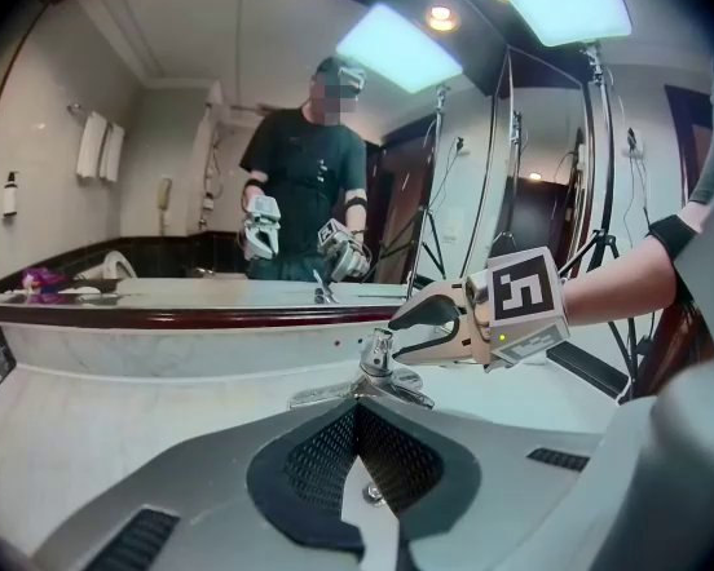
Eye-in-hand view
What distance separates the spot at pixel (x=250, y=350) from the camera? -> 29.0 cm
Not the pixel distance, the real one: how far is the spot at pixel (x=449, y=375) from the spot at pixel (x=250, y=350)? -> 43.1 cm
distance from camera to the spot at pixel (x=449, y=225)? -> 95.6 cm
